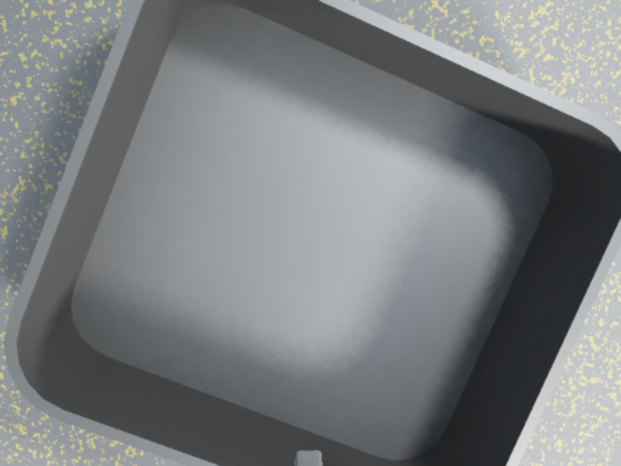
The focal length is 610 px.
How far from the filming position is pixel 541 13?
0.985ft

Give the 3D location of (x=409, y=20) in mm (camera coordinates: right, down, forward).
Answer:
(48, -104, 296)

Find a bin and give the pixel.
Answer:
[313, 244]

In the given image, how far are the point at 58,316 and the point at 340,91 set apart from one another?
0.169 metres

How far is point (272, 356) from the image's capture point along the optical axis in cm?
30.7

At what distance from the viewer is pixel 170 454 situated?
0.792 ft

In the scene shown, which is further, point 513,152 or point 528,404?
point 513,152

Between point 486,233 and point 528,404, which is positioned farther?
point 486,233

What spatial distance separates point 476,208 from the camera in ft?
1.004

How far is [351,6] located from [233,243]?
127 mm

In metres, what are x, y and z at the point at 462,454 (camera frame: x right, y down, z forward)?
(0.073, 0.106, 0.291)

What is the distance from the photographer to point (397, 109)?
0.298 meters

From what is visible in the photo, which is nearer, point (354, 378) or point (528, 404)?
point (528, 404)

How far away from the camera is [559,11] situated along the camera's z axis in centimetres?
30.1

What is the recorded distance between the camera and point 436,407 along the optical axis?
317mm

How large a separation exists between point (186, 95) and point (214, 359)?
0.131 m

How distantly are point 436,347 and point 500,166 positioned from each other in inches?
3.84

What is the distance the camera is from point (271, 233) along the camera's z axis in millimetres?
300
